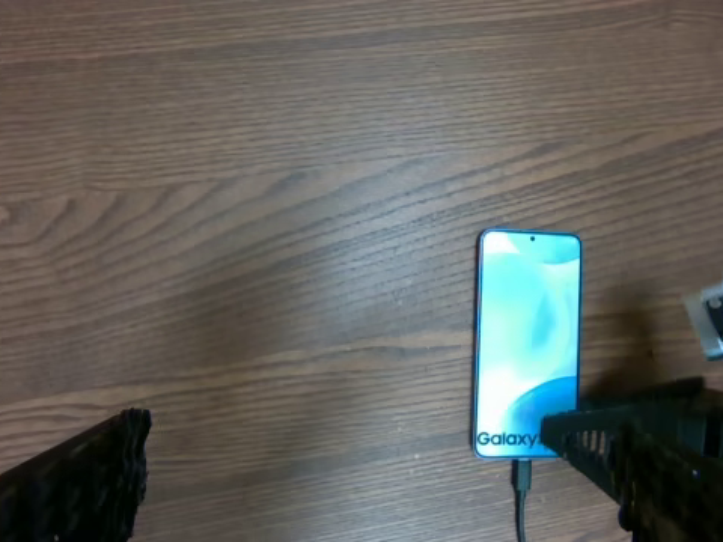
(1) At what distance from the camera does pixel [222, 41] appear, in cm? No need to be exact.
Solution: About 33 cm
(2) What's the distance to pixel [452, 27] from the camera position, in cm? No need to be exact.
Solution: About 35 cm
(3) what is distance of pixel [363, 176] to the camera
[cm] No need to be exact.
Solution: About 34 cm
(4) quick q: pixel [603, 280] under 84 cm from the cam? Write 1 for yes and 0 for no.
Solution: 1
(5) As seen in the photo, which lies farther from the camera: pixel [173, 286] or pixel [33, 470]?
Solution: Pixel [173, 286]
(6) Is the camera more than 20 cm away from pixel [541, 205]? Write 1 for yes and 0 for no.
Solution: 1
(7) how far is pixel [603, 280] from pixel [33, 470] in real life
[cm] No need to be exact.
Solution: About 36 cm
